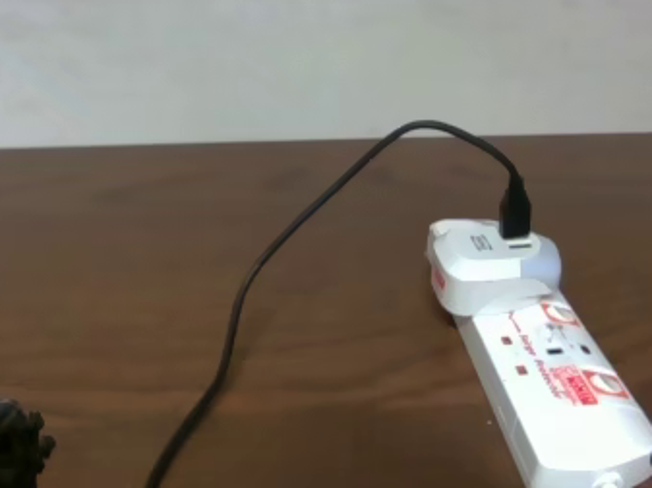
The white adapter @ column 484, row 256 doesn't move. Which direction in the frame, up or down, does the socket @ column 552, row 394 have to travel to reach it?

up

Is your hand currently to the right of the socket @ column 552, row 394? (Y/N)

N

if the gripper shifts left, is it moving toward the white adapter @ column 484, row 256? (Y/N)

N

